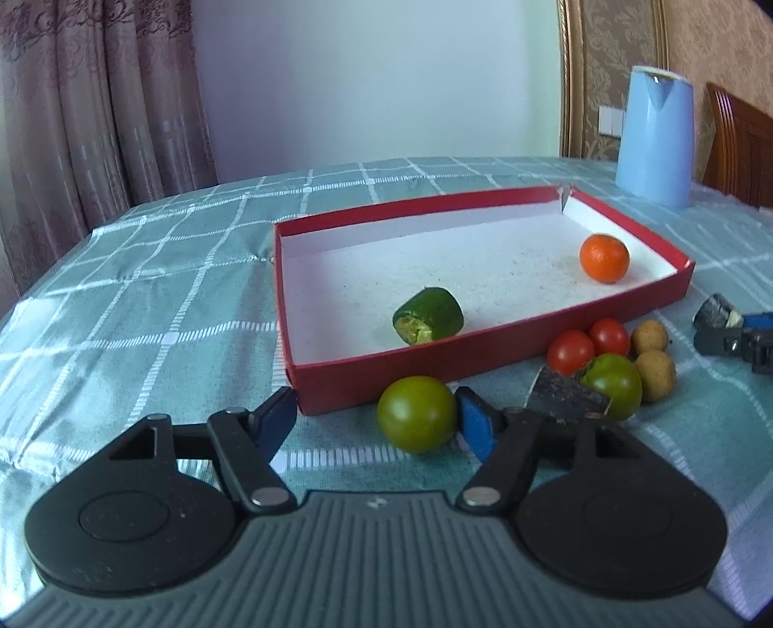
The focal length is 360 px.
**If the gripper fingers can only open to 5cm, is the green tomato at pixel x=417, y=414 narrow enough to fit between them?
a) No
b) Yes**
b) Yes

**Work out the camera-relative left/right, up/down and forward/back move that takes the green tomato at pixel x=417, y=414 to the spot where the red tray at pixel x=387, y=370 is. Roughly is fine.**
Left by 1cm, up by 1cm and forward by 3cm

